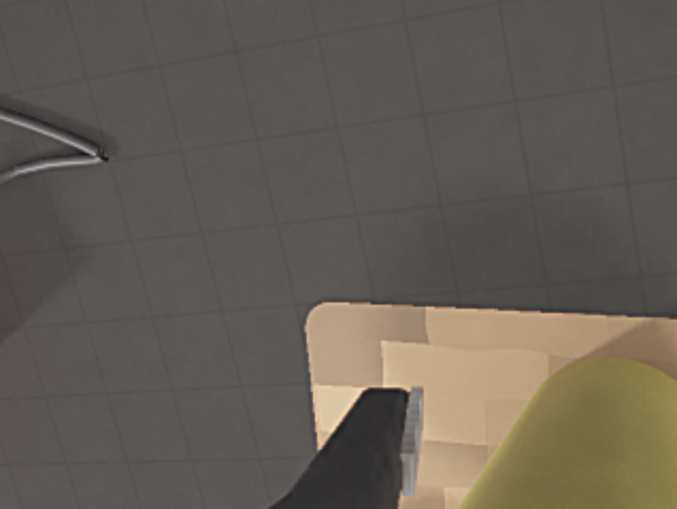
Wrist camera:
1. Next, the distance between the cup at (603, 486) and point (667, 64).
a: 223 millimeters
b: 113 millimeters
b
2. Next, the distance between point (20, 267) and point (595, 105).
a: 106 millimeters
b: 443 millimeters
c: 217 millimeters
c
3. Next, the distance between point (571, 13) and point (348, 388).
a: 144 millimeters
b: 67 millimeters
a
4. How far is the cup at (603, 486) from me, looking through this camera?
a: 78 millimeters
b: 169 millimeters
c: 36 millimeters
b
